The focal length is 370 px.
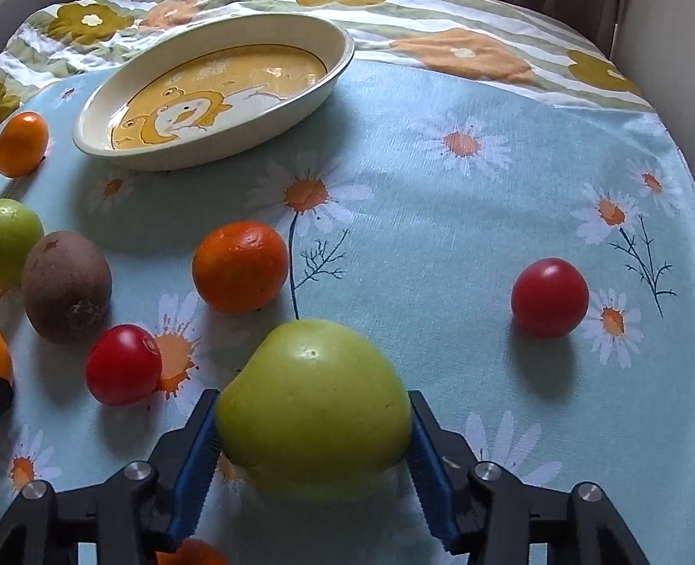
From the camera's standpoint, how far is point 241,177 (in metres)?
0.190

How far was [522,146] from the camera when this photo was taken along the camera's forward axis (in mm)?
200

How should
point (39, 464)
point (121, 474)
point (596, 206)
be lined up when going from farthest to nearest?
1. point (596, 206)
2. point (39, 464)
3. point (121, 474)

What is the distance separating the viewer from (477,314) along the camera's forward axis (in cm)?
14.5

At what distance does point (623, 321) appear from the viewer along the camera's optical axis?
0.459 feet

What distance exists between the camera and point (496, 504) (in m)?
0.063

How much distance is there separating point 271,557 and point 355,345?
0.083 metres

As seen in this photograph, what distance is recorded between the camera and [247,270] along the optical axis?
0.126 m

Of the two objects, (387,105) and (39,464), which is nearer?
(39,464)

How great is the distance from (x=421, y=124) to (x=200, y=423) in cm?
20.0

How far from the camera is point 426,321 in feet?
0.474

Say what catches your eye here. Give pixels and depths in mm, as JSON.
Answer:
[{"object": "green apple", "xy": [314, 425], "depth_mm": 82}, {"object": "empty oval dish", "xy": [212, 149], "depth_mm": 169}]

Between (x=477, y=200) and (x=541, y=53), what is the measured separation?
0.795 m

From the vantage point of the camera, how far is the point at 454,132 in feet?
0.672

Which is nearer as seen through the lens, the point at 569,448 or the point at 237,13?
the point at 569,448

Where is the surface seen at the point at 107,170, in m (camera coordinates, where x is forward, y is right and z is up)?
(0.207, -0.163, 0.081)

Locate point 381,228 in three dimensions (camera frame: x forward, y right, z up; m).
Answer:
(0.168, 0.016, 0.025)

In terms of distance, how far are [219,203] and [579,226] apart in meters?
0.192
